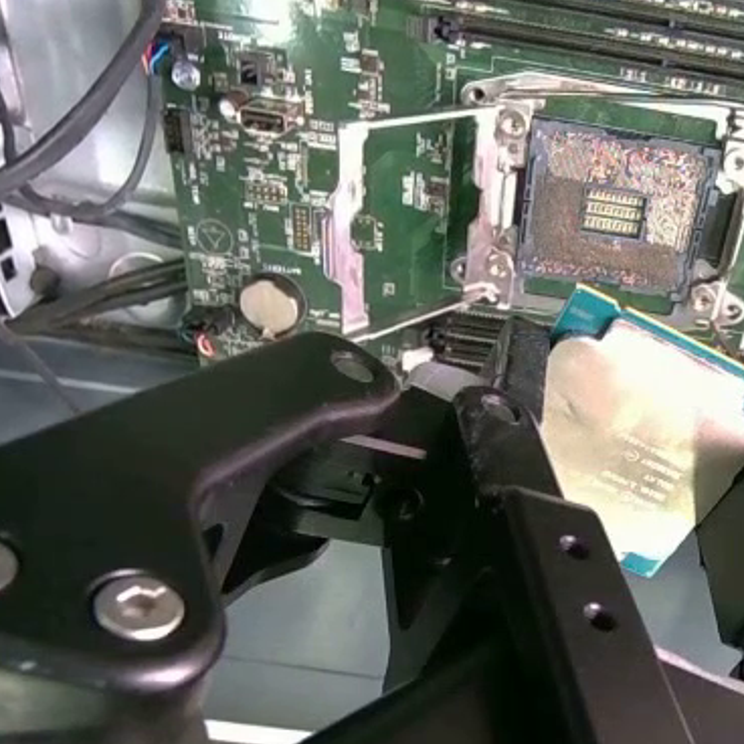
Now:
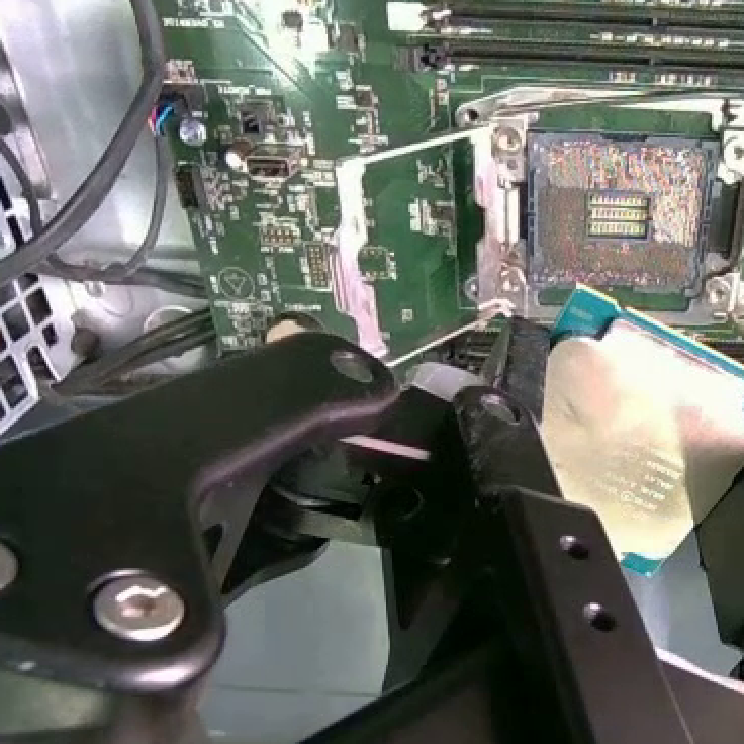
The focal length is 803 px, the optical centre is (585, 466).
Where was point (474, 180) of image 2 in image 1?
[473, 160]
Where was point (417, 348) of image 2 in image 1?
[397, 324]
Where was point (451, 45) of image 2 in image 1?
[466, 21]
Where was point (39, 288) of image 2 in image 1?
[1, 217]
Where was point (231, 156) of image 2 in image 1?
[225, 105]
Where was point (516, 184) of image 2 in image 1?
[515, 170]
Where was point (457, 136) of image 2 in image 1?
[461, 113]
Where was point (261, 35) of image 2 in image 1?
out of view
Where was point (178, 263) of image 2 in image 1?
[155, 209]
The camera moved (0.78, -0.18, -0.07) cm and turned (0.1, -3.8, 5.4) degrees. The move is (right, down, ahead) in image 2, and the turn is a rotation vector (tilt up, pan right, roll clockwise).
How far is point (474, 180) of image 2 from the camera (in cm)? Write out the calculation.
Match in image 1: (473, 160)
Lens distortion: small
With the camera's turn undone = (473, 160) rotated by (-0.1, 3.8, -5.4) degrees = (499, 173)
Disparity in x = 499 - 474 = 25 px
Pixels from centre = 499 - 585 = -86 px
Depth = (focal length · move right - pixels from centre · move ahead) / disparity = (803 · 0.78 - (-86) · (-0.07)) / 25 = (626.34 - 6.02) / 25 = 620.32 / 25 = 24.8 cm
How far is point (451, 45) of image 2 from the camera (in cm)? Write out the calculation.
Match in image 1: (466, 21)
Lens distortion: small
With the camera's turn undone = (466, 21) rotated by (-0.1, 3.8, -5.4) degrees = (479, 37)
Disparity in x = 479 - 451 = 28 px
Pixels from centre = 479 - 585 = -106 px
Depth = (focal length · move right - pixels from centre · move ahead) / disparity = (803 · 0.78 - (-106) · (-0.07)) / 28 = (626.34 - 7.42) / 28 = 618.92 / 28 = 22.1 cm
